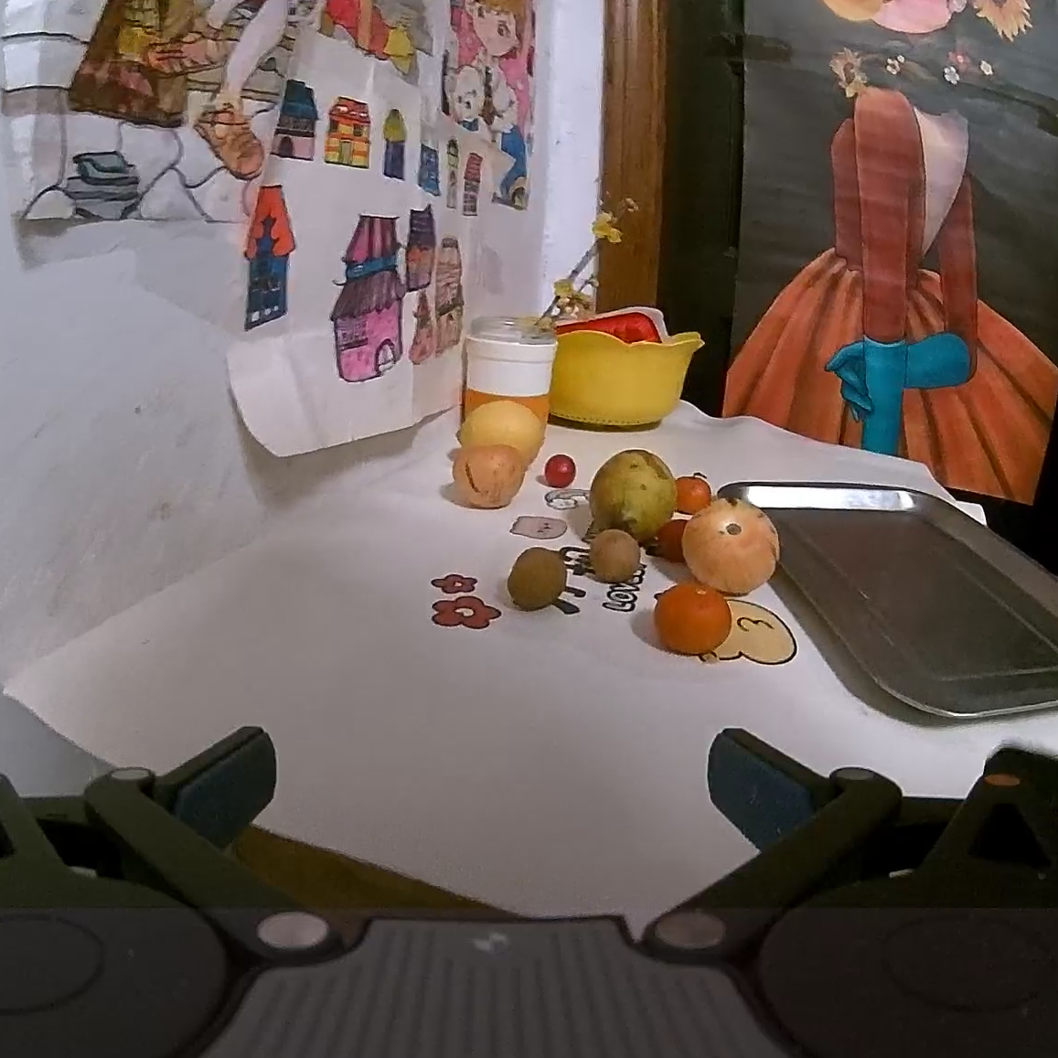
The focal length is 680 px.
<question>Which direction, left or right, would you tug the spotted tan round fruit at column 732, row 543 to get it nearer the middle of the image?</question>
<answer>Left</answer>
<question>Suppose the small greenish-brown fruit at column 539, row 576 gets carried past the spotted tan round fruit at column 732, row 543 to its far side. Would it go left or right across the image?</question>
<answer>Right</answer>
